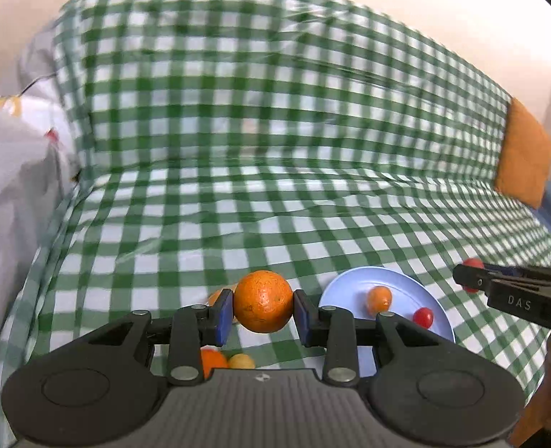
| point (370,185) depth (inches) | 23.1 |
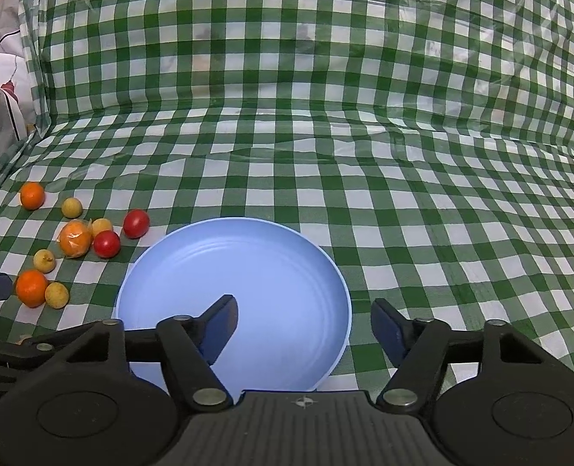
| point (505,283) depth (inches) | 12.3 |
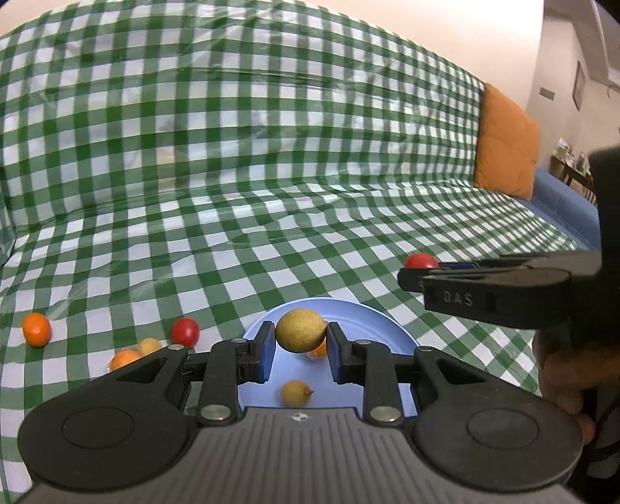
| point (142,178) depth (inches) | 17.7 |
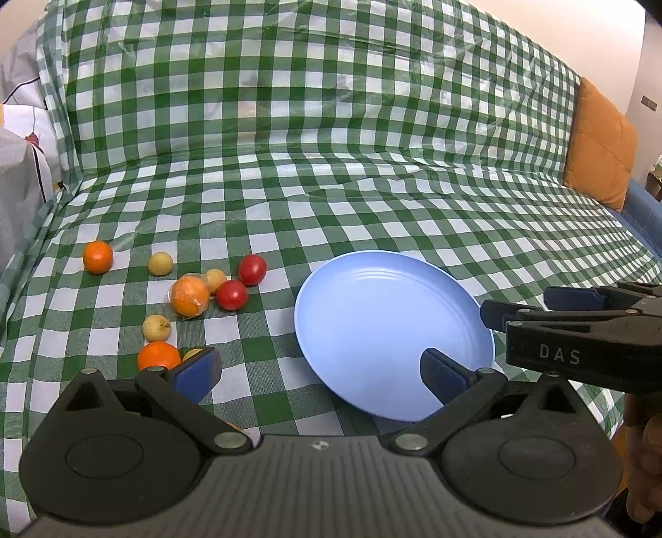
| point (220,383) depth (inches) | 9.3 |
